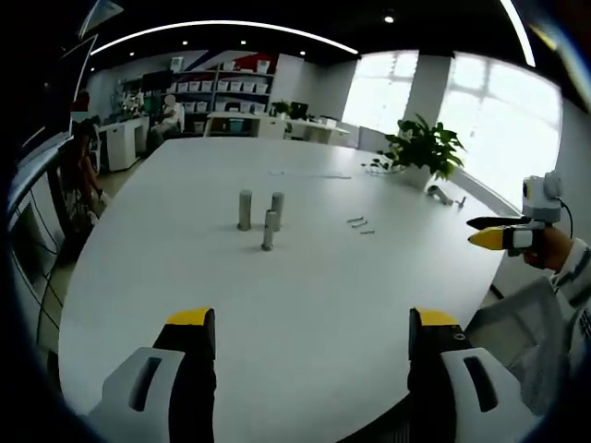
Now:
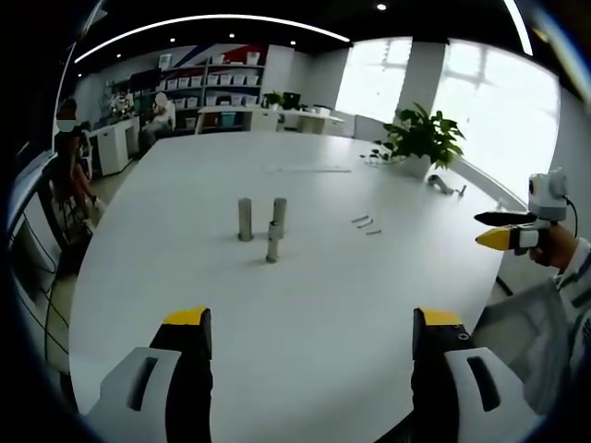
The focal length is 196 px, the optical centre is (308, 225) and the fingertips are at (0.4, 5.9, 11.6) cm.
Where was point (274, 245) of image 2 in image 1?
[270, 234]
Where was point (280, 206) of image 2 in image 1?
[278, 200]
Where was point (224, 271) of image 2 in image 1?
[223, 257]
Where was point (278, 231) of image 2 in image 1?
[275, 222]
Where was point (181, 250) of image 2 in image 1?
[183, 238]
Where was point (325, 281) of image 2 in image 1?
[319, 272]
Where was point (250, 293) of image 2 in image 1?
[246, 277]
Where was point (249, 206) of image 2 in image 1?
[249, 197]
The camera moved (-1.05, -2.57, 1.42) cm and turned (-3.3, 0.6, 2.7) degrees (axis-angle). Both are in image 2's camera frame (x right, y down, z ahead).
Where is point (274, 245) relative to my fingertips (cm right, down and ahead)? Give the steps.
In image 1: (270, 234)
Lens distortion: small
Corrected for the turn = (270, 234) rotated by (3.3, -0.6, -2.7) degrees = (268, 225)
Disparity in y = 225 - 245 = -20 px
Pixels from centre = 225 - 225 = 0 px
Depth = (focal length · move down - pixels from centre · move ahead) / disparity = (196 · (-2.57) - 0 · 1.42) / (-20) = (-503.72 - 0) / (-20) = -503.72 / (-20) = 25.2 cm
Right of the camera = (x - centre x) · depth / focal length = (274 - 308) · 25.2 / 196 = -4.4 cm
Down from the camera = (y - centre y) · depth / focal length = (245 - 225) · 25.2 / 196 = 2.6 cm
From the fingertips = (right, down, depth) - fingertips = (-4.4, 2.6, 25.2) - (0.4, 5.9, 11.6) = (-4.8, -3.3, 13.6) cm
Between the fingers? no
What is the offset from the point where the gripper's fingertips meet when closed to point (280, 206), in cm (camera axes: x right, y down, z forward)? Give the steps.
In image 1: (278, 200)
Lens distortion: small
Corrected for the turn = (278, 200) rotated by (3.3, -0.6, -2.7) degrees = (274, 190)
Disparity in y = 190 - 206 = -16 px
Pixels from centre = 190 - 225 = -35 px
Depth = (focal length · move down - pixels from centre · move ahead) / disparity = (196 · (-2.57) - (-35) · 1.42) / (-16) = (-503.72 - (-49.7)) / (-16) = -454.02 / (-16) = 28.4 cm
Right of the camera = (x - centre x) · depth / focal length = (280 - 308) · 28.4 / 196 = -4.1 cm
Down from the camera = (y - centre y) · depth / focal length = (206 - 225) · 28.4 / 196 = -2.8 cm
From the fingertips = (right, down, depth) - fingertips = (-4.1, -2.8, 28.4) - (0.4, 5.9, 11.6) = (-4.5, -8.7, 16.8) cm
Between the fingers? no
